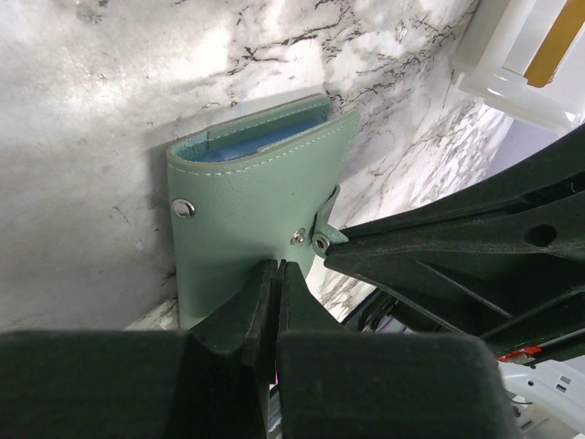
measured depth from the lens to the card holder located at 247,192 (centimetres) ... 10.8
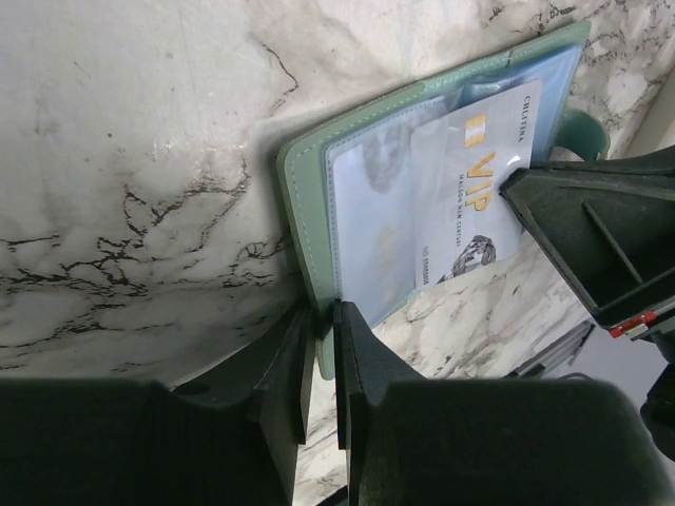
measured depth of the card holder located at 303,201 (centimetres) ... 11.6
